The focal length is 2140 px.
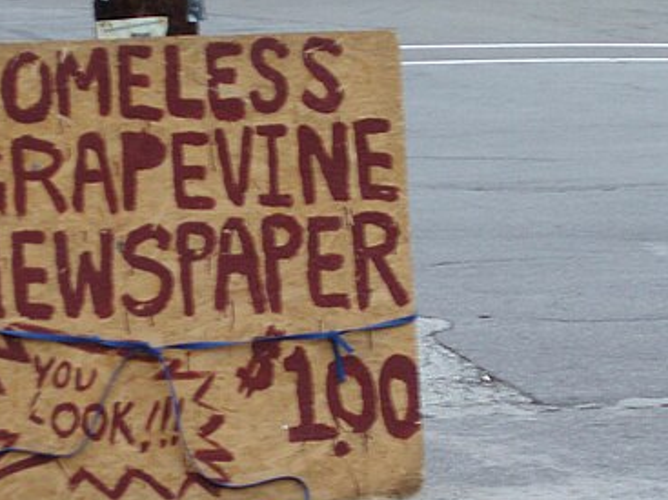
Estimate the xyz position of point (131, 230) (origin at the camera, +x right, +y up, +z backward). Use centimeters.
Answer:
(-61, 6, -641)

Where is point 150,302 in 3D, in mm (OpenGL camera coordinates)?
(-552, -159, -6425)

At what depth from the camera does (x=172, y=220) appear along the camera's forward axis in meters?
6.45

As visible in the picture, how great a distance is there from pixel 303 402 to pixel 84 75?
120cm

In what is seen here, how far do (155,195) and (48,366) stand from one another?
0.61 meters

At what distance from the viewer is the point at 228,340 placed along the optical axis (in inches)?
255

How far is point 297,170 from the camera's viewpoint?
6562mm

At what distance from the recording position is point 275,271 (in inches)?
258

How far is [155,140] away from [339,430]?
1.05 metres

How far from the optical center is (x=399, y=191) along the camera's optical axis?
263 inches

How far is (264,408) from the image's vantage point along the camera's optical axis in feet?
21.4

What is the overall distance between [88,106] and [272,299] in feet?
2.66

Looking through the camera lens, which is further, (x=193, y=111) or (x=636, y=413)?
(x=636, y=413)

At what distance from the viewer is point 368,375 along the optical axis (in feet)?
21.7

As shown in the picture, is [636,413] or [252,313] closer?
[252,313]

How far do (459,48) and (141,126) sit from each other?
16479 millimetres

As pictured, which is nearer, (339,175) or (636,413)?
(339,175)

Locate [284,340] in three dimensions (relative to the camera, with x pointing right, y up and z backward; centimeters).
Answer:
(-15, -28, -654)

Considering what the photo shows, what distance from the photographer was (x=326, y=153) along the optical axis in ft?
21.6

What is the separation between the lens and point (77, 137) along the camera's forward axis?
6370 mm

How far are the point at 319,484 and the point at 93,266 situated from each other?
96 centimetres
